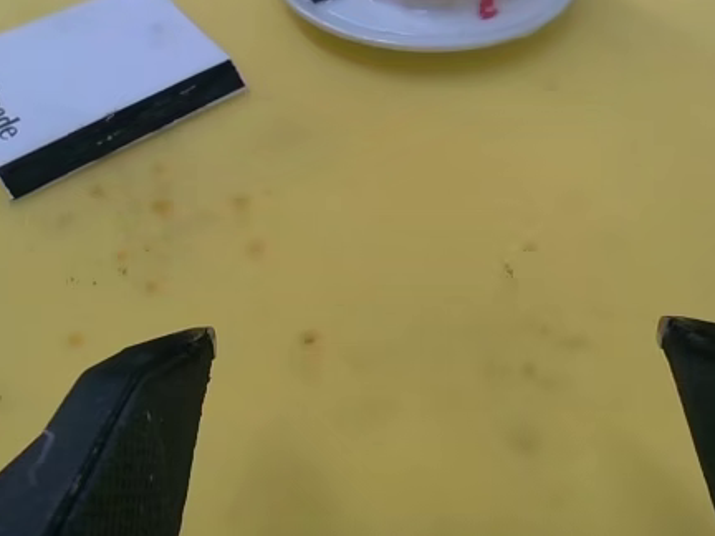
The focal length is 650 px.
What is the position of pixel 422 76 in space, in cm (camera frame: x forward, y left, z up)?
(23.0, -2.4, 6.8)

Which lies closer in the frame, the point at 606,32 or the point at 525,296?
the point at 525,296

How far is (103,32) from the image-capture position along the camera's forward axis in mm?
236

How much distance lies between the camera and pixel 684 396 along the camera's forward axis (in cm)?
9.5

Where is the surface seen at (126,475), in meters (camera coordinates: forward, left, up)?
(0.070, 0.025, -0.023)

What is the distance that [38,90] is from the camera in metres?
0.22

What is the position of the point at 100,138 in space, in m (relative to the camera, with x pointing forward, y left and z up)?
(0.209, 0.082, 0.041)

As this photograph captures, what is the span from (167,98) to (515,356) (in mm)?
141

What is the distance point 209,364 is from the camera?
10.5cm

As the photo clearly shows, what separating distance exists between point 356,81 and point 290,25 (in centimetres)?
4.2

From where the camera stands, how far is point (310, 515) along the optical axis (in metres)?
0.14

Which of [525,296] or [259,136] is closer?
[525,296]

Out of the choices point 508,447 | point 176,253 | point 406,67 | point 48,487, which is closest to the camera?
point 48,487

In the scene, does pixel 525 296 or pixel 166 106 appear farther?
pixel 166 106

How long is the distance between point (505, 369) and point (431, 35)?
12.4cm

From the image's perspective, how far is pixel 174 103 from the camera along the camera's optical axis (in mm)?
218

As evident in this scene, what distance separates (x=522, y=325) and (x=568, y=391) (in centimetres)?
2.1

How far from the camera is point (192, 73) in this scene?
22.2 centimetres

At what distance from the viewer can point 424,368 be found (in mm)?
161

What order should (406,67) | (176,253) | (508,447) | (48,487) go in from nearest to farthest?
(48,487) → (508,447) → (176,253) → (406,67)

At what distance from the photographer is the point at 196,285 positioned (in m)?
0.18

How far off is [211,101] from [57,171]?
54mm
